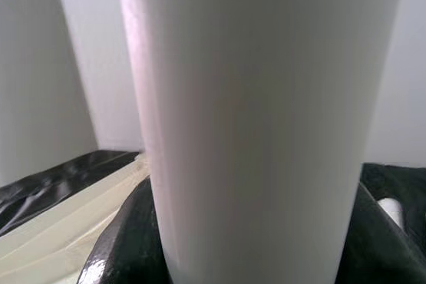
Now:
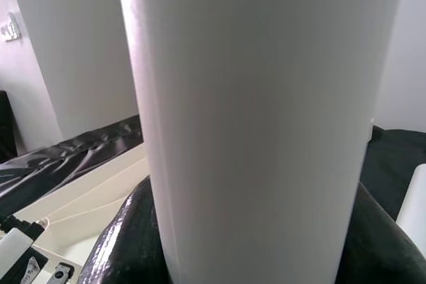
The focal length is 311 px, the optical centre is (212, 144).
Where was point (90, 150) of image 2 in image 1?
[30, 197]
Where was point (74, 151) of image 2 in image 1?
[11, 199]
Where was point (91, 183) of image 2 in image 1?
[27, 234]
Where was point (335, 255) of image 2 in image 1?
on the gripper
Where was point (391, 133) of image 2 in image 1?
hidden
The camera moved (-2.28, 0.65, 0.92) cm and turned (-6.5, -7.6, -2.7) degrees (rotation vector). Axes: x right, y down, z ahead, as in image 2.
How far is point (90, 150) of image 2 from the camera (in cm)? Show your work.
Match in image 1: (30, 197)
Lens distortion: small
With the camera's turn undone = (30, 197) rotated by (6.5, 7.6, 2.7) degrees = (82, 152)
Parallax in x = 82 - 90 = -8 px, too small to triangulate
Depth by eye ≈ 70.7 cm
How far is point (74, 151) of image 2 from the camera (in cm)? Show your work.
Match in image 1: (11, 199)
Lens distortion: small
With the camera's turn undone = (11, 199) rotated by (6.5, 7.6, 2.7) degrees = (66, 153)
Parallax in x = 66 - 74 = -8 px, too small to triangulate
Depth by eye ≈ 71.3 cm
